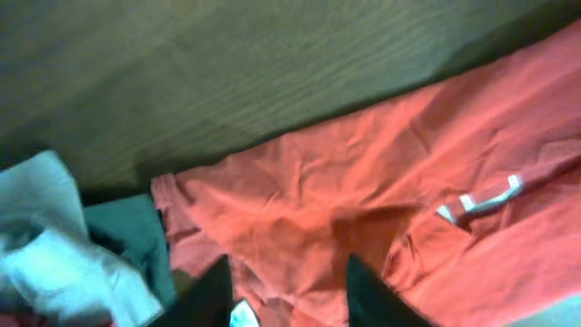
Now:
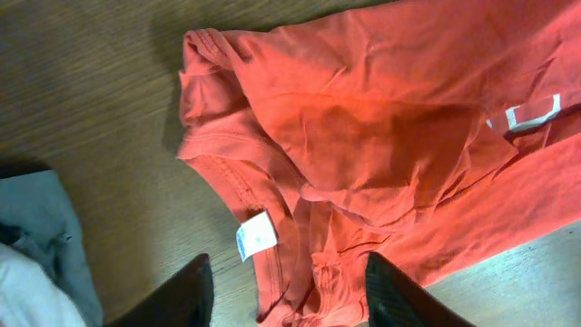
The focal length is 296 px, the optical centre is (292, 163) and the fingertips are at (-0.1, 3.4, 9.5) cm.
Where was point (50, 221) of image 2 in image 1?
[145, 239]
